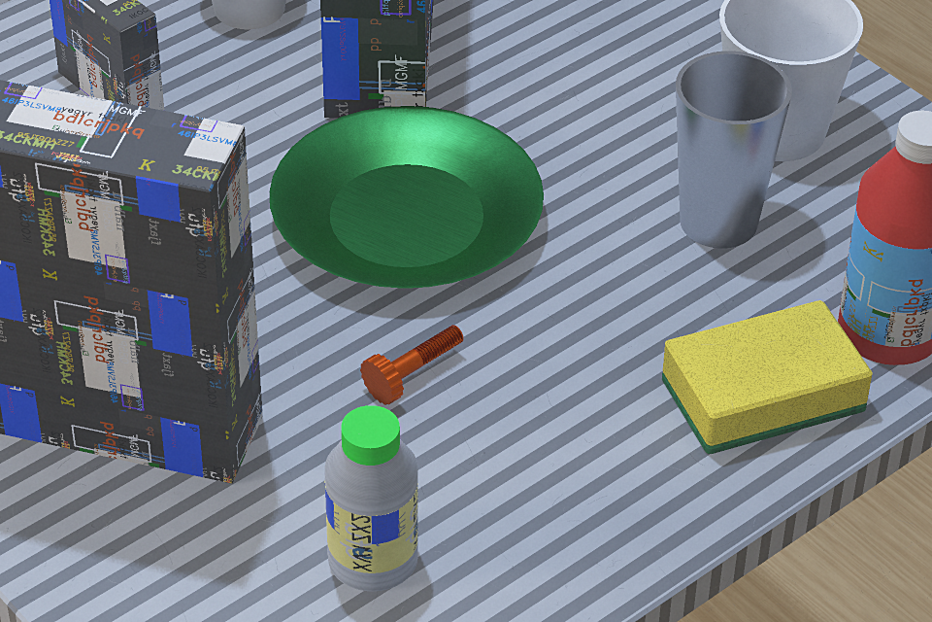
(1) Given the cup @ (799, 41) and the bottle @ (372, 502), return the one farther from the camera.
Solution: cup
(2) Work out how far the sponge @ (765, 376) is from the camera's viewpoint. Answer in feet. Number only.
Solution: 4.7
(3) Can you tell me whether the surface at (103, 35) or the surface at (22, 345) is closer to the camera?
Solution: surface at (22, 345)
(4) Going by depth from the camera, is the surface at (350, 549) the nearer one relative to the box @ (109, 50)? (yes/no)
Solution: yes
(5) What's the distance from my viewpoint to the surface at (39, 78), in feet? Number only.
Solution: 5.4
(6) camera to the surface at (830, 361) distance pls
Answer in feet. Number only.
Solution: 4.7
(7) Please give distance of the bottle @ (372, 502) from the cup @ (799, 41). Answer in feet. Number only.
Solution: 1.6
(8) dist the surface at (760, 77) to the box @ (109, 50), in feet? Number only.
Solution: 1.3
